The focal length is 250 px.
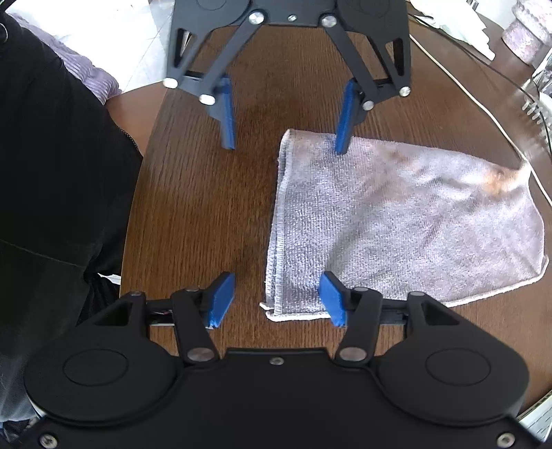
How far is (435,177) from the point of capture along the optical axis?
18.5 cm

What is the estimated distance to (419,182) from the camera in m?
0.184

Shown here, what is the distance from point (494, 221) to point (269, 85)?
246mm

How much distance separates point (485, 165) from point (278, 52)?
247mm

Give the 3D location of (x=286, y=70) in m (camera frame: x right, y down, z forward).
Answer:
(0.012, -0.152, 0.228)

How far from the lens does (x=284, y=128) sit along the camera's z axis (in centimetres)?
20.5

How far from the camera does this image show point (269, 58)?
0.235 metres

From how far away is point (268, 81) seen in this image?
0.223 meters

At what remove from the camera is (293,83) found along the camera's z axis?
222mm

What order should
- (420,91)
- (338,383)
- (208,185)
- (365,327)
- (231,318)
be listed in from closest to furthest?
(338,383)
(365,327)
(231,318)
(208,185)
(420,91)

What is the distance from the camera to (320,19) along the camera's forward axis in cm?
8.5

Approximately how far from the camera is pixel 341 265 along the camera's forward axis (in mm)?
166

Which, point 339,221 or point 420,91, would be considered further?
point 420,91

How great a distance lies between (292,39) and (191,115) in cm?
15.6

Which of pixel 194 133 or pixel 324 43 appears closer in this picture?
pixel 194 133

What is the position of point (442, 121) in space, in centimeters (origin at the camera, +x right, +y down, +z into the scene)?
(17.5, -10.5, 21.3)

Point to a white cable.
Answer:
(486,112)

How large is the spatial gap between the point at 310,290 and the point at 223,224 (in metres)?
0.075
